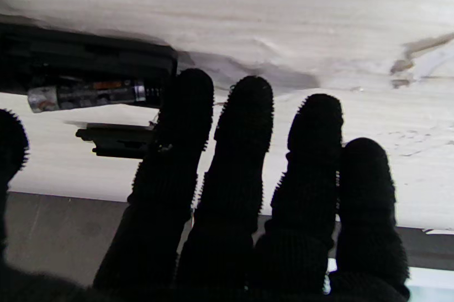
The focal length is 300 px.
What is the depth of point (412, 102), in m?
0.12
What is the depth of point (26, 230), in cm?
50.0
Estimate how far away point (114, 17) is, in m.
0.09
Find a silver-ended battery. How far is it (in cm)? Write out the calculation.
Pixel: (109, 92)
Endpoints: (28, 100), (145, 89)
Span in pixels = √((145 − 28)² + (100 − 89)²) = 118 px
Actual span ≈ 4.1 cm
Distance = focal length × actual span / span in pixels = 300 × 4.1 / 118 = 10.4 cm
